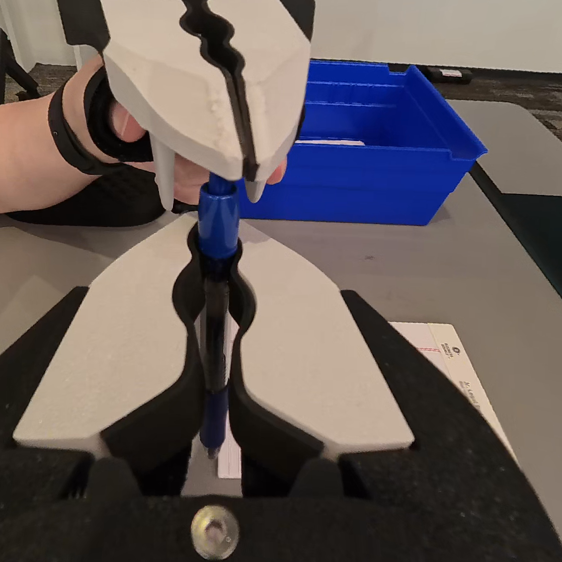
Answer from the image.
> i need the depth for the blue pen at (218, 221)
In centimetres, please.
approximately 9.7 centimetres
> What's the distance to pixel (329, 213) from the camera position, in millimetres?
approximately 448 millimetres
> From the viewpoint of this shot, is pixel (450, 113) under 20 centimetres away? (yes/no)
no
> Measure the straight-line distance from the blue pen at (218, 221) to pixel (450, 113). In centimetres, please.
approximately 43.2 centimetres
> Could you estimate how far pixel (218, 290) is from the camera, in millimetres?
approximately 115 millimetres
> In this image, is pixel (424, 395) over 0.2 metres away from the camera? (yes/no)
no
